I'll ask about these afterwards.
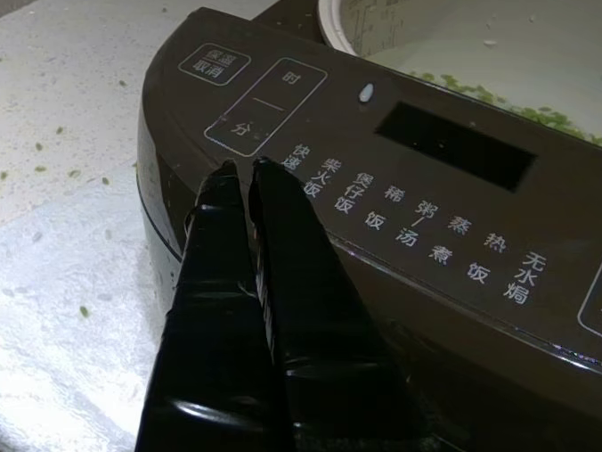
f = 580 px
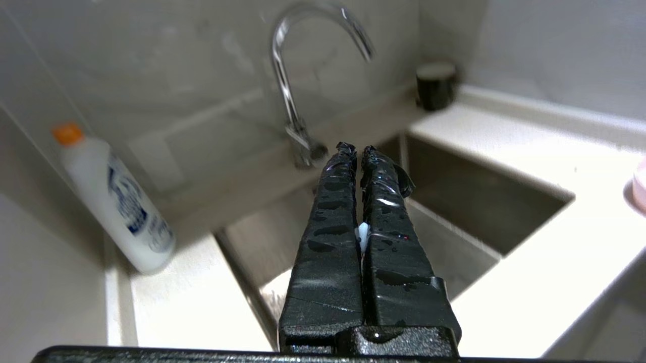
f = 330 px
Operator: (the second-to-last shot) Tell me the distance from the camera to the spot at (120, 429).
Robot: 0.300 m
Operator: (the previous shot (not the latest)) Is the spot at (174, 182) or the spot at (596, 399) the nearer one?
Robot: the spot at (596, 399)
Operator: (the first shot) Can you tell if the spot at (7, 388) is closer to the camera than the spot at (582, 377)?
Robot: nope
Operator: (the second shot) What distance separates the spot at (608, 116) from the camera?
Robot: 0.580 m
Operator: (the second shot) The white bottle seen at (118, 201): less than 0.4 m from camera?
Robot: nope
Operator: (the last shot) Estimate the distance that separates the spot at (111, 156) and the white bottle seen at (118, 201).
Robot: 0.074 m
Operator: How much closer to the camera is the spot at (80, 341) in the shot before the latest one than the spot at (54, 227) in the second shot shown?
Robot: 0.162 m
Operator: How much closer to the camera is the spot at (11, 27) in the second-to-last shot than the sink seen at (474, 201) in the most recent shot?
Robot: 0.144 m
